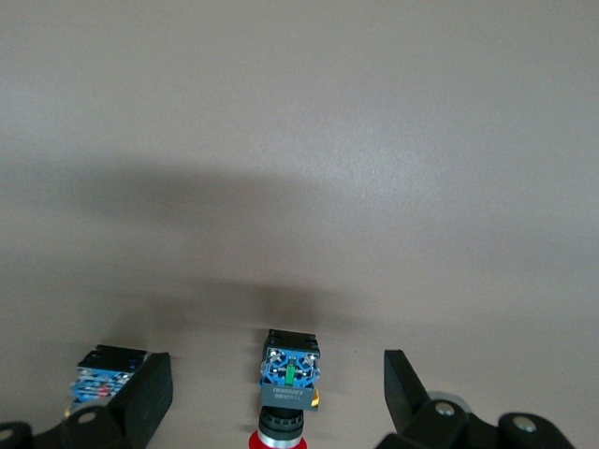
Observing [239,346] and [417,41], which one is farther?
[239,346]

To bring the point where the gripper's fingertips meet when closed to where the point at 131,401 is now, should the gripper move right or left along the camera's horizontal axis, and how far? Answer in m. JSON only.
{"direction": "left", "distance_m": 0.043}

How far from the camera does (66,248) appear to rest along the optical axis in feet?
0.76

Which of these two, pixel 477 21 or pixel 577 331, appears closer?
pixel 477 21

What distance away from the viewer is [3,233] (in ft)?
0.75

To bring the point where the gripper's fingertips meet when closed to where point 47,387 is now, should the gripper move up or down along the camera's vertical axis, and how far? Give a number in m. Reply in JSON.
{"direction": "down", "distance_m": 0.051}

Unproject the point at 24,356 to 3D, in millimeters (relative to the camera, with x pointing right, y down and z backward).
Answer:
(-186, 88, -241)

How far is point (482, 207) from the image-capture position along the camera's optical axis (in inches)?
9.54

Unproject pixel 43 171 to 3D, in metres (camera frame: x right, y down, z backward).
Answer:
(-0.162, -0.034, -0.225)

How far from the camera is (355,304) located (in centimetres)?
24.8

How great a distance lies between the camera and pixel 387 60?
226 mm

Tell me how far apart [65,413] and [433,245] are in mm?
276

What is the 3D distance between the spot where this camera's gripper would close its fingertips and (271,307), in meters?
0.08

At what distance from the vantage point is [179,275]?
0.24 meters

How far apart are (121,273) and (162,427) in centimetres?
11.4

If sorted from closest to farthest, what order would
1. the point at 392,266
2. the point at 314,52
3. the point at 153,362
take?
the point at 153,362
the point at 314,52
the point at 392,266

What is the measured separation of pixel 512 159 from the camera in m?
0.24

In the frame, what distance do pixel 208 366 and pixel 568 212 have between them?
269 millimetres

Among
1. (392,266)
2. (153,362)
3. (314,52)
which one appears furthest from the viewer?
(392,266)

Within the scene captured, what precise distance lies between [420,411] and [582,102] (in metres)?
0.24

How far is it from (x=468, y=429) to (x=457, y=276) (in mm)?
164

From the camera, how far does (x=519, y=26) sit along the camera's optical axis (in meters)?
0.23

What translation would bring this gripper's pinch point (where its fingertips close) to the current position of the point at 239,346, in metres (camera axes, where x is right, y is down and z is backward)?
(-0.032, 0.023, -0.084)

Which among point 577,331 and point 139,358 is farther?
point 577,331

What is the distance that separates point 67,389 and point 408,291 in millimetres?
243

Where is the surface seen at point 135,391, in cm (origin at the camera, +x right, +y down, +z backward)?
(-5.5, 5.4, -11.8)

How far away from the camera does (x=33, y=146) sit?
0.22 m
